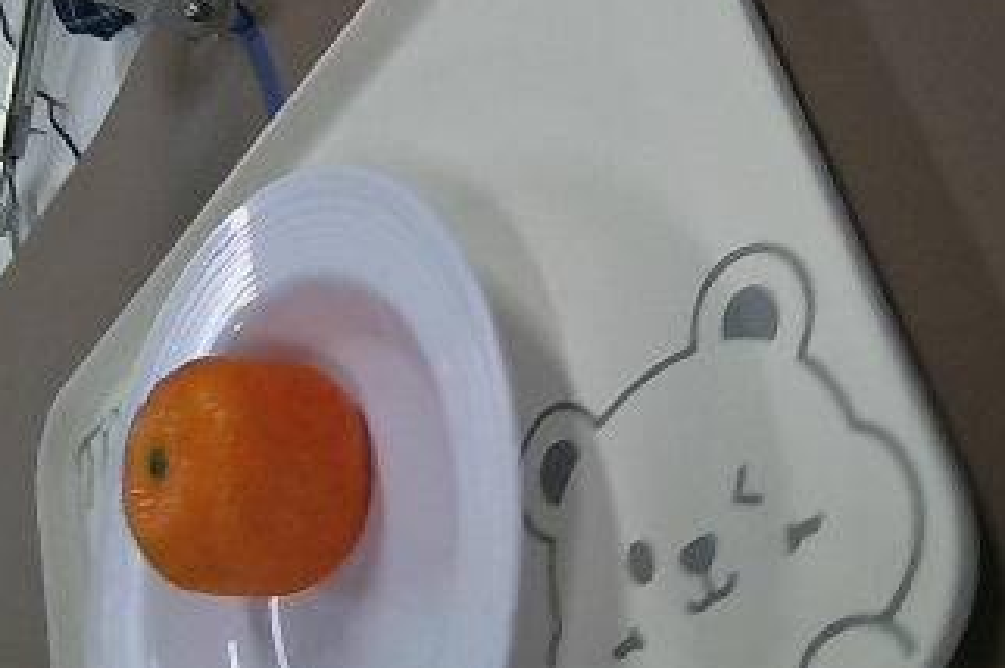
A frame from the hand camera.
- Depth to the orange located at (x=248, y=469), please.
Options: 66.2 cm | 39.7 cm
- 39.7 cm
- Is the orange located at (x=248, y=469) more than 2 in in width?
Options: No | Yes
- Yes
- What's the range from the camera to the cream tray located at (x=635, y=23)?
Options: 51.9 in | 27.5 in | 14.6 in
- 14.6 in
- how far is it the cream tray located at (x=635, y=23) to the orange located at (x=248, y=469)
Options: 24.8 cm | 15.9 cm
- 15.9 cm
